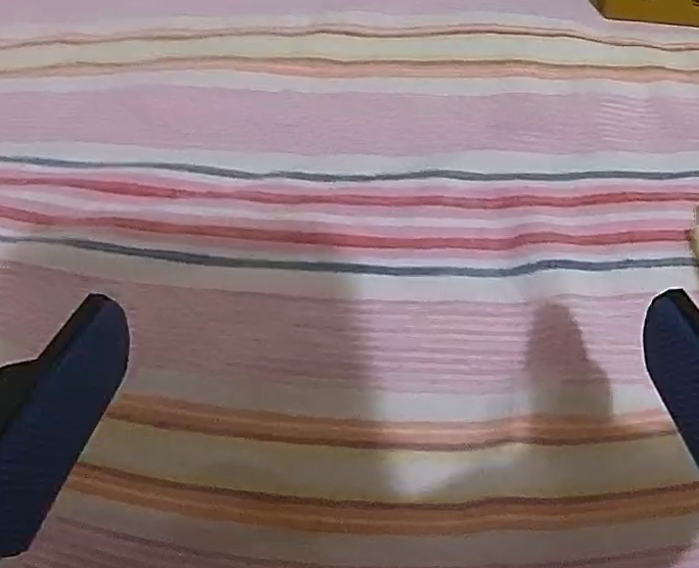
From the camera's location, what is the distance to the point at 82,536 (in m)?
0.126

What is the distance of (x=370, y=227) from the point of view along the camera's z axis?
0.550ft

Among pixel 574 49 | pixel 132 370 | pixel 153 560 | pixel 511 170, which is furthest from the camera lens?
pixel 574 49

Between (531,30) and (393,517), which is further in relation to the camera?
(531,30)

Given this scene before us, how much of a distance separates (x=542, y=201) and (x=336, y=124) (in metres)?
0.066

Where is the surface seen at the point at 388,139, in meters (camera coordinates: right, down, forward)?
(0.012, -0.043, 0.183)

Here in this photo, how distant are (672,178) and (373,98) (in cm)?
9.6

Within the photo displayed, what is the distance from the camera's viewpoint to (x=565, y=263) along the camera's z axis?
0.158 metres

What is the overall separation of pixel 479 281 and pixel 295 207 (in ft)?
0.175

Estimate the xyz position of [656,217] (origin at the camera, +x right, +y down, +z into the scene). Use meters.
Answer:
(0.086, -0.015, 0.162)

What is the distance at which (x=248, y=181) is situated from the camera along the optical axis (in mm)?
177

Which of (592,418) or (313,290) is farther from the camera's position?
(313,290)

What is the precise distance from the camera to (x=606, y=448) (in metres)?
0.132

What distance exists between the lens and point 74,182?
0.179 metres

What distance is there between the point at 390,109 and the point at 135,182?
0.081 m

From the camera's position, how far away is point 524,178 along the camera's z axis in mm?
173

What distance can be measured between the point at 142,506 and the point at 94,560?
0.018 metres

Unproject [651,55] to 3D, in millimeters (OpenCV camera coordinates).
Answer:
(109, -77, 197)

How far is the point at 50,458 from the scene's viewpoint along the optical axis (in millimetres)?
85

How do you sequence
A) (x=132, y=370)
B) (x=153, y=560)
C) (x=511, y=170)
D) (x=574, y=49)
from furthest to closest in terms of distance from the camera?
(x=574, y=49), (x=511, y=170), (x=132, y=370), (x=153, y=560)

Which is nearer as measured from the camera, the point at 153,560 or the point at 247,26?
the point at 153,560

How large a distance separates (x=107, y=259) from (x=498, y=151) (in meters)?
0.115

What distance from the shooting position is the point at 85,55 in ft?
0.689
